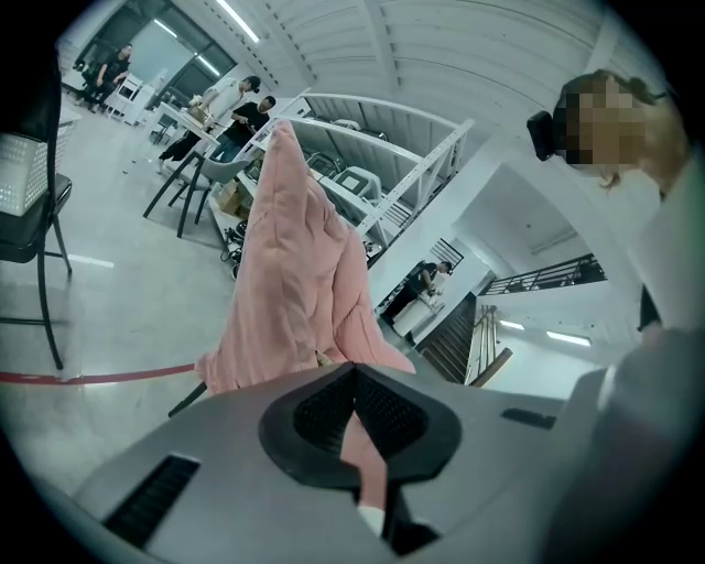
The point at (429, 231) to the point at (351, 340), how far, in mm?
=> 1061 millimetres
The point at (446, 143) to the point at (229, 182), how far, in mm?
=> 2198 millimetres
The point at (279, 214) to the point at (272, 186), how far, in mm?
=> 38 millimetres
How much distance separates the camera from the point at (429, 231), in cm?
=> 123.1 centimetres
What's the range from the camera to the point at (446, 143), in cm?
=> 75.1 centimetres
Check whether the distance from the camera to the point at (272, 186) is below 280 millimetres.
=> Yes
